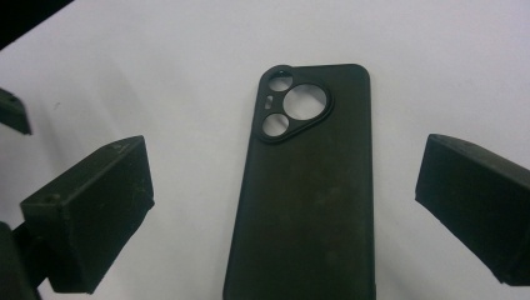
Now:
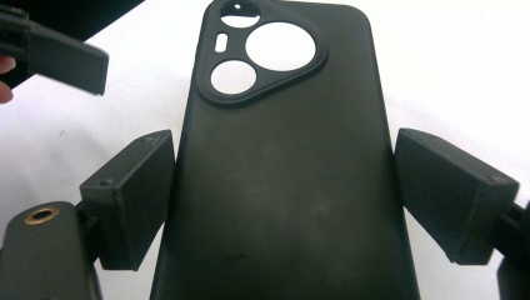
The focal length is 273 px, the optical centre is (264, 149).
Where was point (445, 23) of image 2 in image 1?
out of view
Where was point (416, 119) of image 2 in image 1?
hidden
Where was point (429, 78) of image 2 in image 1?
[489, 115]
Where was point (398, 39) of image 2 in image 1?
[461, 46]
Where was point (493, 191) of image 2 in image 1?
on the gripper
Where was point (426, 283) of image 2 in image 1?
out of view
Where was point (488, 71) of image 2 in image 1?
out of view
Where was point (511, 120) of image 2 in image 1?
out of view
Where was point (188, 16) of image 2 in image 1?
out of view
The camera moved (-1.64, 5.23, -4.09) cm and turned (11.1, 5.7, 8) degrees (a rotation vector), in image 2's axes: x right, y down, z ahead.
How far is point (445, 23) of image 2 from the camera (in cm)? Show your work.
In image 1: out of view, so can't triangulate
Estimated depth ~ 24.8 cm
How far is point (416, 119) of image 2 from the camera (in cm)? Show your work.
In image 1: hidden, so can't triangulate
Estimated depth ~ 19.8 cm
